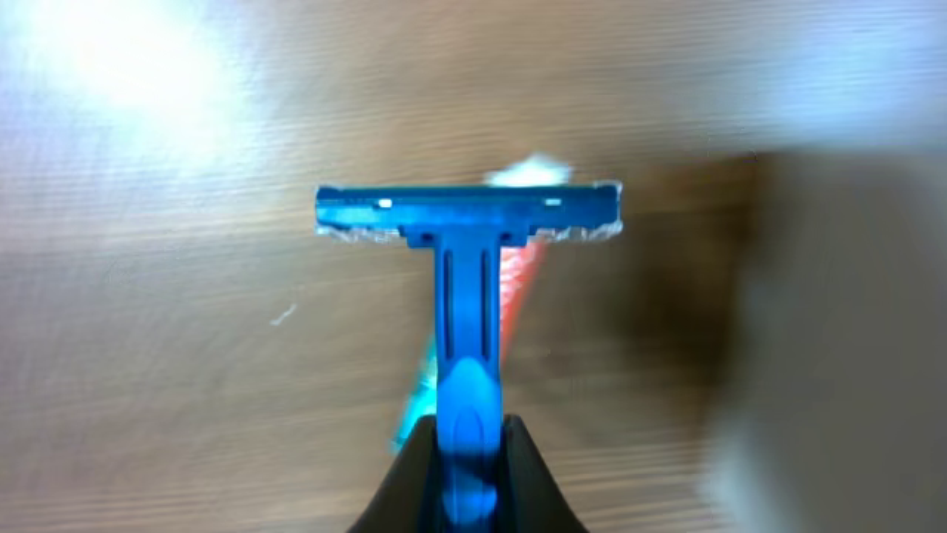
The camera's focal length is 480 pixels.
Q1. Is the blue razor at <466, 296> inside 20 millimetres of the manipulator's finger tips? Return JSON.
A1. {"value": false}

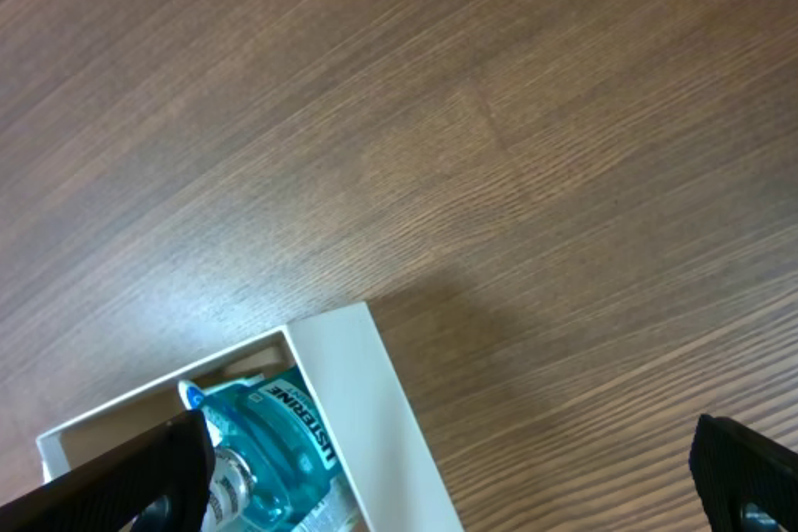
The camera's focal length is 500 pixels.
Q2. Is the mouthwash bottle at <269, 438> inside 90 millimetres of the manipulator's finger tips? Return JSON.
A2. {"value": false}

